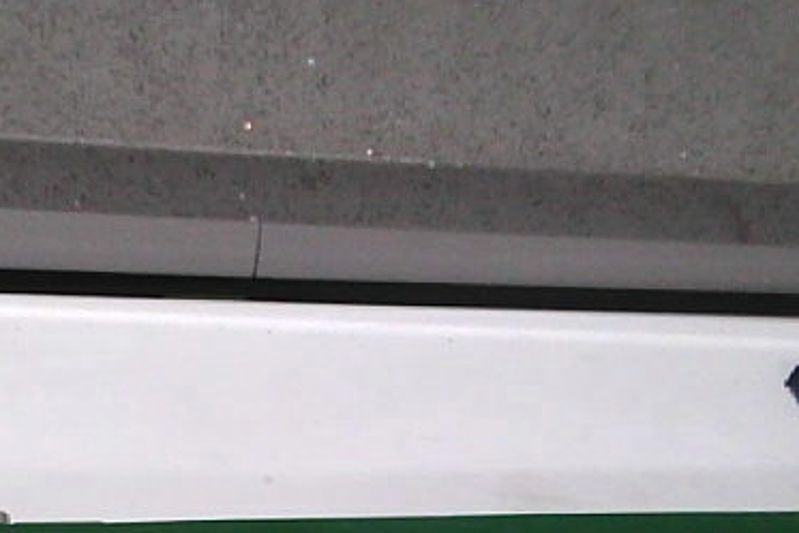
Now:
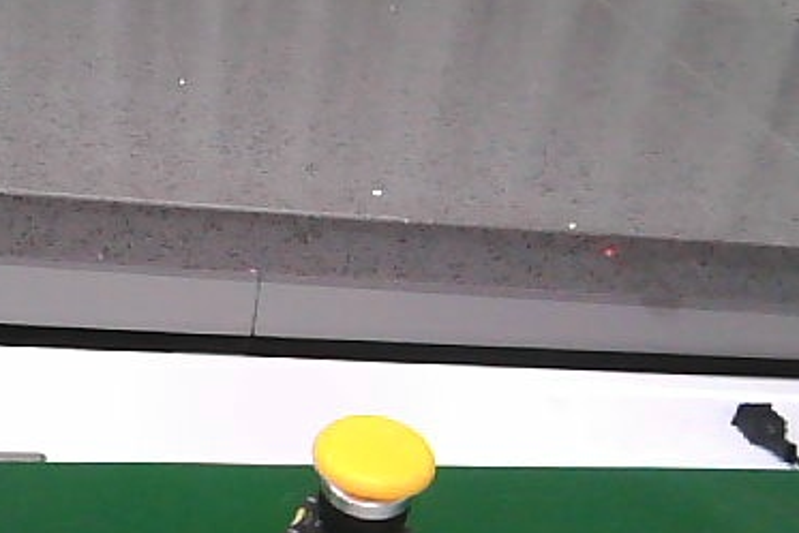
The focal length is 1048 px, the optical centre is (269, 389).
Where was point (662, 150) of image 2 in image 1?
[742, 40]
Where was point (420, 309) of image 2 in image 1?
[445, 250]
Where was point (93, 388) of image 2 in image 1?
[75, 351]
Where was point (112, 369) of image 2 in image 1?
[96, 323]
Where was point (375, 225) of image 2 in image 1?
[396, 170]
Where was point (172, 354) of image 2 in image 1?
[164, 301]
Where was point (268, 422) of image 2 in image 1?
[269, 394]
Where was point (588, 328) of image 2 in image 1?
[634, 267]
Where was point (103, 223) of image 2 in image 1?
[79, 169]
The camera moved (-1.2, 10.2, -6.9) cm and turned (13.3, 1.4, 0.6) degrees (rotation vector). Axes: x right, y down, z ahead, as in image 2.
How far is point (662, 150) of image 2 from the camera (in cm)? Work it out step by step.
Match in image 1: (742, 40)
Lens distortion: small
With the camera's turn undone = (742, 40) rotated by (-13.3, -1.4, -0.6) degrees = (688, 293)
Disparity in y = 293 - 150 = 143 px
Pixels from centre = 293 - 389 = -96 px
Depth = (focal length · move down - pixels from centre · move ahead) / disparity = (1048 · 10.2 - (-96) · (-6.9)) / 143 = (10689.6 - 662.4) / 143 = 10027.2 / 143 = 70.1 cm
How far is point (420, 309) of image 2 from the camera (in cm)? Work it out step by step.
Match in image 1: (445, 250)
Lens distortion: small
With the camera's turn undone = (445, 250) rotated by (-13.3, -1.4, -0.6) degrees = (418, 493)
Disparity in y = 493 - 309 = 184 px
Pixels from centre = 493 - 389 = 104 px
Depth = (focal length · move down - pixels from centre · move ahead) / disparity = (1048 · 10.2 - 104 · (-6.9)) / 184 = (10689.6 - (-717.6)) / 184 = 11407.2 / 184 = 62.0 cm
